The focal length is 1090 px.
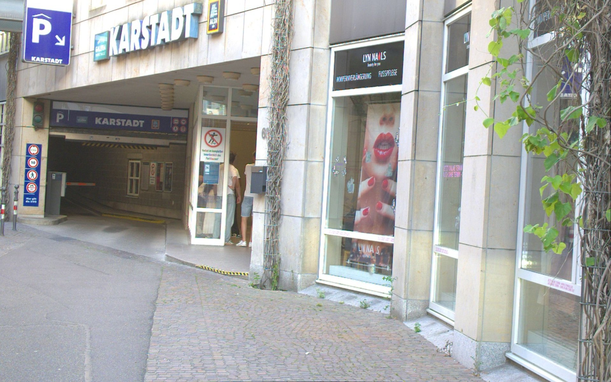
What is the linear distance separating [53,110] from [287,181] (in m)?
14.7

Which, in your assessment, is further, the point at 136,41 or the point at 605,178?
the point at 136,41

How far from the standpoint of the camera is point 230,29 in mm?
16976

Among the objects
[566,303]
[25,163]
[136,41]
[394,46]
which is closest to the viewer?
[566,303]

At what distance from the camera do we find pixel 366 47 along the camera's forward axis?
13.8m

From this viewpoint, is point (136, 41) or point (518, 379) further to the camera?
point (136, 41)

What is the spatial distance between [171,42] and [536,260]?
11.5m

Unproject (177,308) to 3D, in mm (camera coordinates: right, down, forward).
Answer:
(-1424, 1361, 12299)

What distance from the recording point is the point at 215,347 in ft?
31.7

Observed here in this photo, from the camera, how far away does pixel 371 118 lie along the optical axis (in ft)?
53.8

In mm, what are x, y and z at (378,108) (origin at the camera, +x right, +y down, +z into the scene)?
(1133, -1177, 16378)

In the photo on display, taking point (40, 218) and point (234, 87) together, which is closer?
point (234, 87)

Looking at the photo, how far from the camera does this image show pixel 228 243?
21219 millimetres

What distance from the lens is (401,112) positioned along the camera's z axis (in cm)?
1362

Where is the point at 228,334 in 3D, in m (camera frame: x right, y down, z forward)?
(-0.73, 1.40, 10.48)

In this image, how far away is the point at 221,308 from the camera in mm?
12561

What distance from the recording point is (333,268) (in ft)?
47.4

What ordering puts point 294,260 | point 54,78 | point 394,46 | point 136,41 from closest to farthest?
point 394,46 < point 294,260 < point 136,41 < point 54,78

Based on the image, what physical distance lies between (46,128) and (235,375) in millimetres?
20970

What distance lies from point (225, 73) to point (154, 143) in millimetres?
10733

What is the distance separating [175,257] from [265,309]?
20.8 ft

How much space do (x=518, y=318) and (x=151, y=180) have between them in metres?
26.5

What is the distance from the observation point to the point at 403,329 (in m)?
11.4
